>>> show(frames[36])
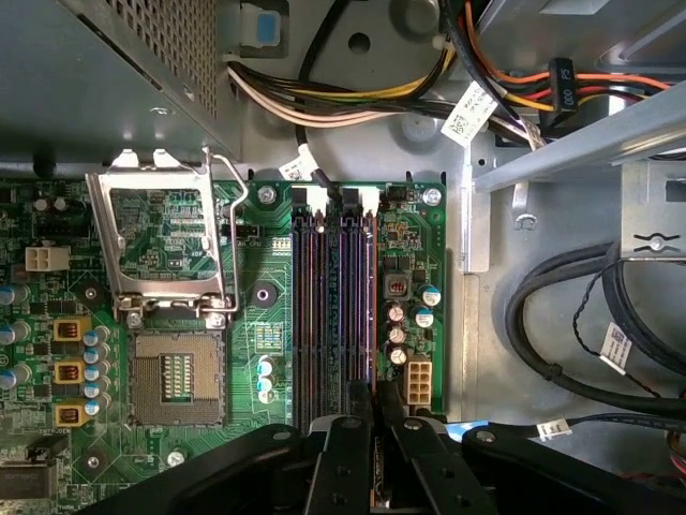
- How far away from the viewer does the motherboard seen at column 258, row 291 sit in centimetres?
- 18.4 cm
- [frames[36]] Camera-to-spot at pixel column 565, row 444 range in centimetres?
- 20.7 cm
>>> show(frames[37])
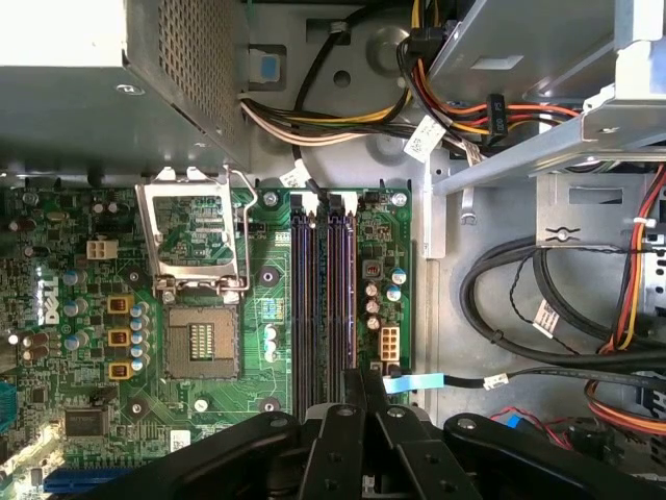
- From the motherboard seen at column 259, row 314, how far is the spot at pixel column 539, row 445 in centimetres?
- 16.3 cm
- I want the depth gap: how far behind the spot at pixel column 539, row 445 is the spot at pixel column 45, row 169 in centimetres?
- 12.3 cm
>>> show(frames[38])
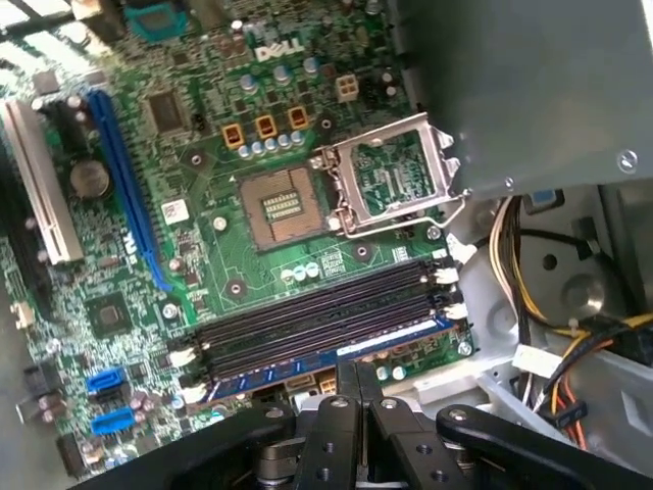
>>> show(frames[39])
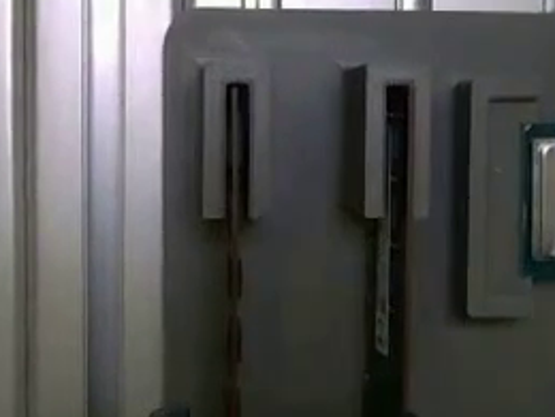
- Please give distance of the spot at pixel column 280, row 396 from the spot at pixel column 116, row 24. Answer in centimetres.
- 10.2 cm
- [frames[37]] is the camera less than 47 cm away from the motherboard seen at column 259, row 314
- yes
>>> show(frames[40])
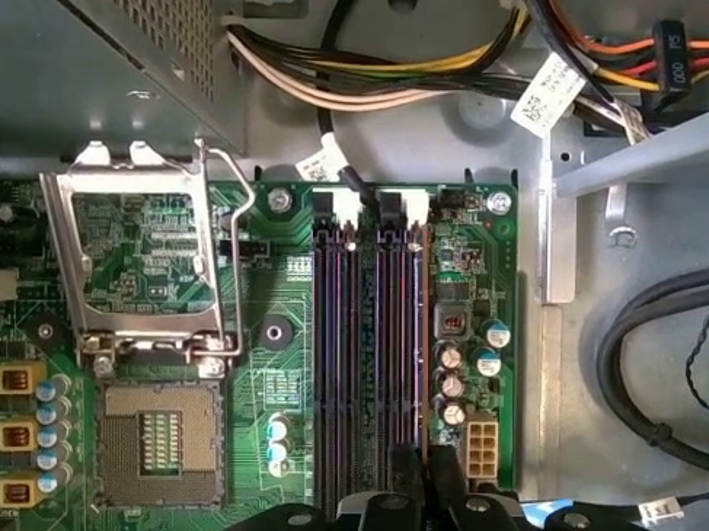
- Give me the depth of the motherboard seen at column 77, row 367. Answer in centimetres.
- 19.1 cm
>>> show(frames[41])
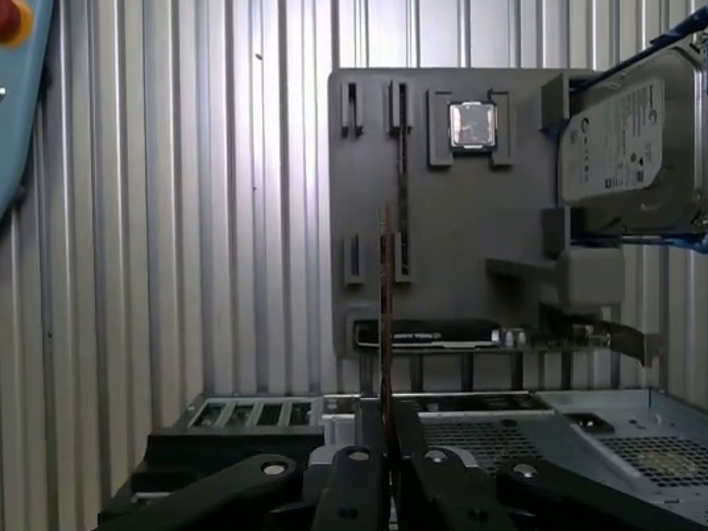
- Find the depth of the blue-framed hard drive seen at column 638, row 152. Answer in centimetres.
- 29.6 cm
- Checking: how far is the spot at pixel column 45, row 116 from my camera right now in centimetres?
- 37.7 cm
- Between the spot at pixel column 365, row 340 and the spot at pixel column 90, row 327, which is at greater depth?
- the spot at pixel column 90, row 327
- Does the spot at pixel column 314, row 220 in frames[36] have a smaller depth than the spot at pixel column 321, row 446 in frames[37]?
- no
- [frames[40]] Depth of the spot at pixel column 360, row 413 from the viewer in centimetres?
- 18.5 cm
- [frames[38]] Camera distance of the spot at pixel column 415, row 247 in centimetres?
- 23.4 cm
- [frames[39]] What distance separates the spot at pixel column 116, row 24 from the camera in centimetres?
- 20.8 cm
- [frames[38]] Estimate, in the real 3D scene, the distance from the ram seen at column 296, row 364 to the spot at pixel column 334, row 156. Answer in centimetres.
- 11.5 cm
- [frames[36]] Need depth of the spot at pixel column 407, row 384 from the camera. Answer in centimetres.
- 17.8 cm
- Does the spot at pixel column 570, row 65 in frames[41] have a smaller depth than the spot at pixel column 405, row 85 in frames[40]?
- no
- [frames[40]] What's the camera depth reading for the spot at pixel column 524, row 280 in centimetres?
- 19.7 cm
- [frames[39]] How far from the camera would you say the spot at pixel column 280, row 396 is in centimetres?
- 21.3 cm
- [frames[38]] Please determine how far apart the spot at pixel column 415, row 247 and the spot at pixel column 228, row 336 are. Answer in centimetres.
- 11.8 cm
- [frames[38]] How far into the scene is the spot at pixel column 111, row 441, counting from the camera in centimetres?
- 22.7 cm
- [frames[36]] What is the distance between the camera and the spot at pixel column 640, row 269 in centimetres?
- 20.0 cm
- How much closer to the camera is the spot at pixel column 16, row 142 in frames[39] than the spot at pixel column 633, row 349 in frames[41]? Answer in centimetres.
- 8.7 cm
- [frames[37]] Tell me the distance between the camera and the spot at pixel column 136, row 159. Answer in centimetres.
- 19.1 cm
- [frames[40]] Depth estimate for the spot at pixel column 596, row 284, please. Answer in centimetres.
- 20.2 cm
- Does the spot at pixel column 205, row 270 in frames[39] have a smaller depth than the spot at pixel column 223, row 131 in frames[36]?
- no
